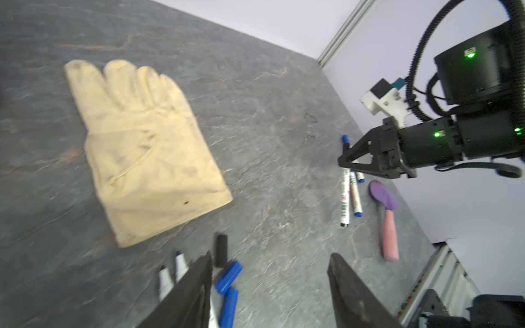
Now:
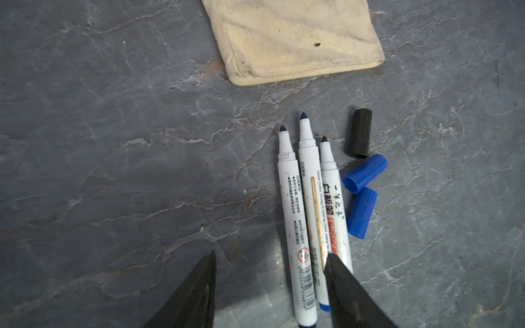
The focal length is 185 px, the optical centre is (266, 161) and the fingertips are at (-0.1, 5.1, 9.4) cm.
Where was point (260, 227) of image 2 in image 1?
out of view
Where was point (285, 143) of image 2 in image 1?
[164, 278]
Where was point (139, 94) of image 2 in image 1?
[40, 279]
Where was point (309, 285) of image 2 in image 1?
out of view
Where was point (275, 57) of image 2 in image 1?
[155, 221]
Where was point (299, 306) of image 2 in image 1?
out of view
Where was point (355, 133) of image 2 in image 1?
[218, 252]
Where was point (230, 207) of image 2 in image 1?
out of view
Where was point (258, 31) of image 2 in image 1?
[141, 209]
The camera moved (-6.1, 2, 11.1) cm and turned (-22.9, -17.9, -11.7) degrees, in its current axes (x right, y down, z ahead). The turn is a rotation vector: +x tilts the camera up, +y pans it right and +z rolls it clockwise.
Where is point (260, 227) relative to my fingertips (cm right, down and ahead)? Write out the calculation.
Same point in image 1: out of view, so can't triangulate
Depth ≈ 12.5 cm
Right of the camera ≈ -0.4 cm
Down from the camera ≈ 4.2 cm
Offset = (right, down, depth) − fingertips = (-0.4, 4.2, 12.5) − (-0.1, 5.1, 9.4) = (-0.3, -0.9, 3.1) cm
Between the fingers? no
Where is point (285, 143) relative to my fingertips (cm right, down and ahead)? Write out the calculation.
Same point in image 1: (164, 278)
Lens distortion: small
Without the rotation = (164, 278) rotated by (22.9, 17.9, 11.7) degrees = (228, 173)
Shift in x = 228 − 285 = -57 px
Pixels from centre = 228 − 266 = -38 px
Depth = (focal length × move right − pixels from centre × move ahead) / shift = (185 × (-6.1) − (-38) × 11.1) / (-57) = (-1128.5 − (-421.8)) / (-57) = -706.7 / (-57) = 12.4 cm
Right of the camera = (x − centre x) × depth / focal length = (285 − 266) × 12.4 / 185 = 1.3 cm
Down from the camera = (y − centre y) × depth / focal length = (143 − 161) × 12.4 / 185 = -1.2 cm
Offset = (right, down, depth) − fingertips = (1.3, -1.2, 12.4) − (-0.1, 5.1, 9.4) = (1.4, -6.3, 3.0) cm
Between the fingers? no
